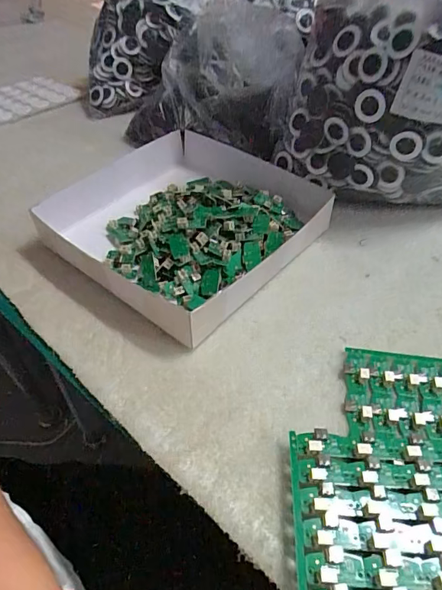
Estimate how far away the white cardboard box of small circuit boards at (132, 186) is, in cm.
43.8
